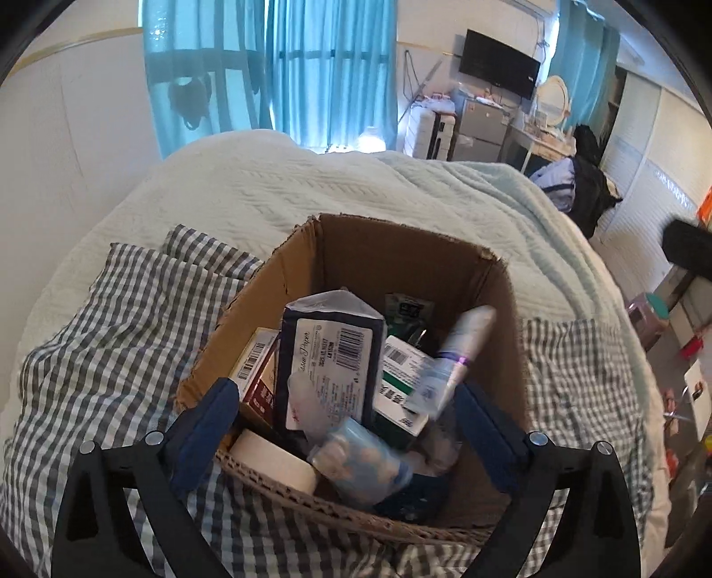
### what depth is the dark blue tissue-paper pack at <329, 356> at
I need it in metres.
0.209 metres.

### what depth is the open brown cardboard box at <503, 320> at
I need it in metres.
0.225 metres.

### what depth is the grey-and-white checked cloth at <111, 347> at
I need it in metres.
0.225 metres.

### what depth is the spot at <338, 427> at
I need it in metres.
0.189 metres.

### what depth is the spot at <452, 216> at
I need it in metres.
0.539 metres.

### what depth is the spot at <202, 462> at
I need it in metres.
0.073 metres.

